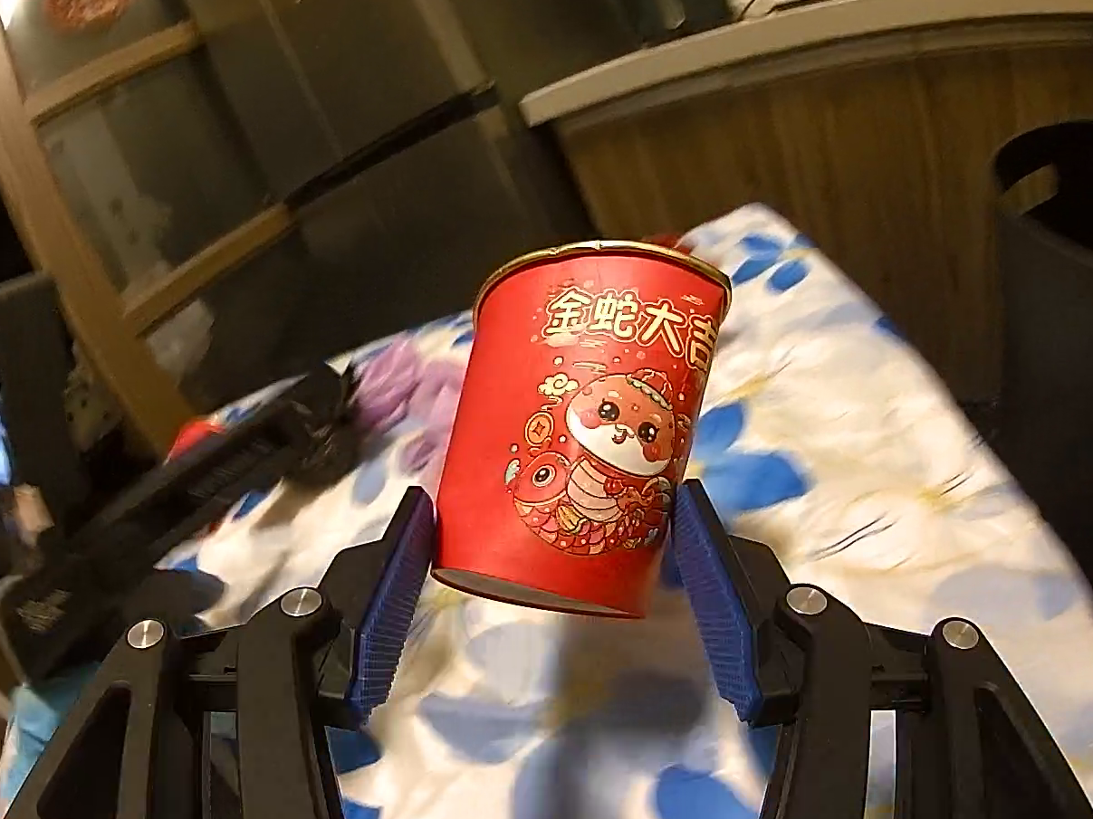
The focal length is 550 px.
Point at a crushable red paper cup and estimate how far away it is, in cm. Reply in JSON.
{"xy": [591, 358], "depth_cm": 11.9}
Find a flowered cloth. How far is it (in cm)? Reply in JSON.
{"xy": [556, 787], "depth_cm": 13.6}
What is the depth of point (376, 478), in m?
0.325
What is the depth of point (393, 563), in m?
0.091
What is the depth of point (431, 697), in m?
0.180
